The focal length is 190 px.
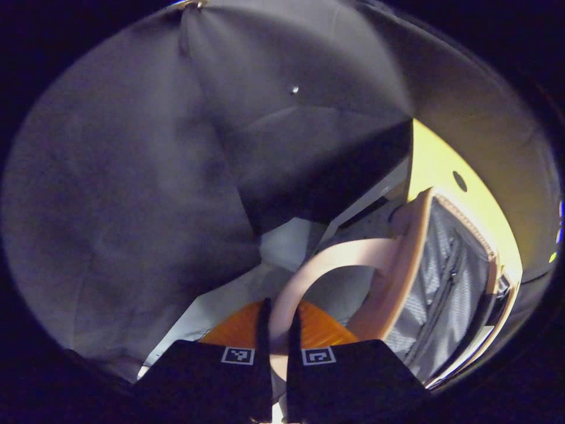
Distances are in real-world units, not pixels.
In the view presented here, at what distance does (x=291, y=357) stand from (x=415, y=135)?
0.45 m

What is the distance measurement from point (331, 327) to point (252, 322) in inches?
1.83

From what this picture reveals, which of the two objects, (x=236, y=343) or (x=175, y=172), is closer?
(x=236, y=343)

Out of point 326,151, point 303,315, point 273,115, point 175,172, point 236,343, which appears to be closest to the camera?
point 236,343

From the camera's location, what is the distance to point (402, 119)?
1.154 ft

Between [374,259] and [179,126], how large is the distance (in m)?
0.26

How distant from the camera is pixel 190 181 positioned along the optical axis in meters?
0.25

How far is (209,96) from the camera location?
187mm

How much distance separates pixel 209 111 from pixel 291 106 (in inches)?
6.78

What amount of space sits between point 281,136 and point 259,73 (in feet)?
0.58

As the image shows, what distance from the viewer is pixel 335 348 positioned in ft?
0.20

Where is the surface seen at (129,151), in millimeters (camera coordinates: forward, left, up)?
(148, 170, 77)

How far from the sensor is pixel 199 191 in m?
0.28

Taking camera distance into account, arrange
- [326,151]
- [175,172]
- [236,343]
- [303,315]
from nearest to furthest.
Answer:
1. [236,343]
2. [303,315]
3. [175,172]
4. [326,151]

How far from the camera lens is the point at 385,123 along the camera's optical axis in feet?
1.24

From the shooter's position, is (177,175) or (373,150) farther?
(373,150)

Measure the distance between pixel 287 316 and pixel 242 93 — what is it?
0.30 metres

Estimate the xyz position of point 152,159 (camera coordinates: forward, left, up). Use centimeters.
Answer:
(18.3, 15.7, 7.2)

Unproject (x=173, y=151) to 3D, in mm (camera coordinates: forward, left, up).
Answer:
(202, 138, 88)

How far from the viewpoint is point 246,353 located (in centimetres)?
6.1

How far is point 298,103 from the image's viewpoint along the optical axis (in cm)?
31.4

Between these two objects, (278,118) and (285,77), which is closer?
(285,77)

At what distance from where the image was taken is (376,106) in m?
0.33
